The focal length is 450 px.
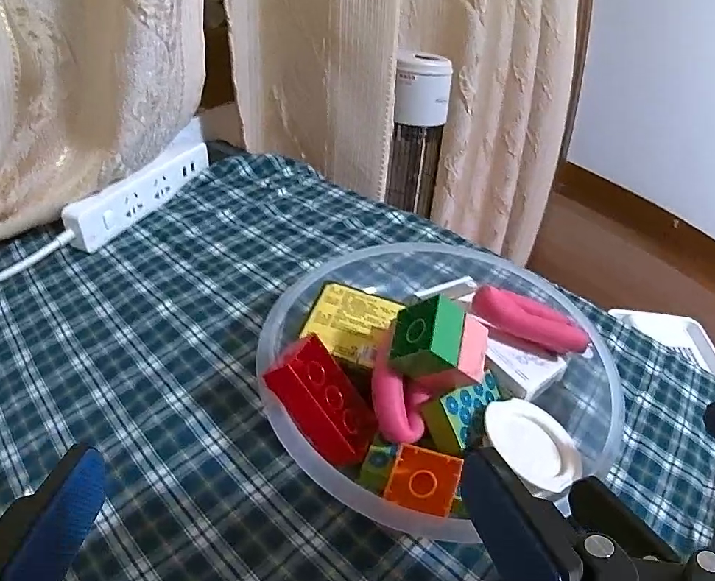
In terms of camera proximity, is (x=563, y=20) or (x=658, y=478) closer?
(x=658, y=478)

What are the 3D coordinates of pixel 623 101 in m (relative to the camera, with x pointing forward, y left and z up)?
(1.974, -1.454, 1.007)

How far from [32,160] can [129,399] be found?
0.306m

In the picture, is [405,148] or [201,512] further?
[405,148]

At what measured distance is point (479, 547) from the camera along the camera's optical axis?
0.651ft

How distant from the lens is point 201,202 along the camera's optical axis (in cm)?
44.9

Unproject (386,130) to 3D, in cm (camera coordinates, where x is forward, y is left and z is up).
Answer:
(58.7, -4.5, 21.4)

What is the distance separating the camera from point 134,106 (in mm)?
334

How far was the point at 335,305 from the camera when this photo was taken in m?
0.276

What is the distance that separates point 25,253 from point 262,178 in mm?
272

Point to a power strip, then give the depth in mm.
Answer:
[137,200], 405 mm

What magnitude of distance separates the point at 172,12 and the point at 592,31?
7.888 ft

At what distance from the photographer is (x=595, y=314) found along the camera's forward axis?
13.62 inches

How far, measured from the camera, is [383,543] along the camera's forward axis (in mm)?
199

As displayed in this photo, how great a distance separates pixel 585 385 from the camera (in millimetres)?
287

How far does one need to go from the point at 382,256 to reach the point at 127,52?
27.4cm

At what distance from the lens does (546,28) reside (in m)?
1.060

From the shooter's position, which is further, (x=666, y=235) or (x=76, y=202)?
(x=666, y=235)
